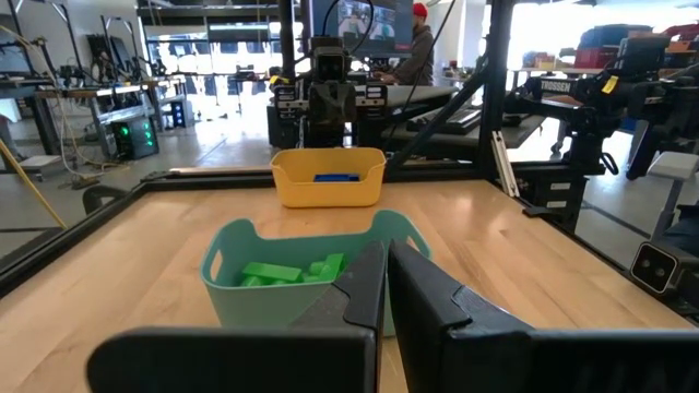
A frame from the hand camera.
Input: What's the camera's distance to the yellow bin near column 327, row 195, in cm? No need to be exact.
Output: 62 cm
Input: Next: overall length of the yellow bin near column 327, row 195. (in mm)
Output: 189 mm
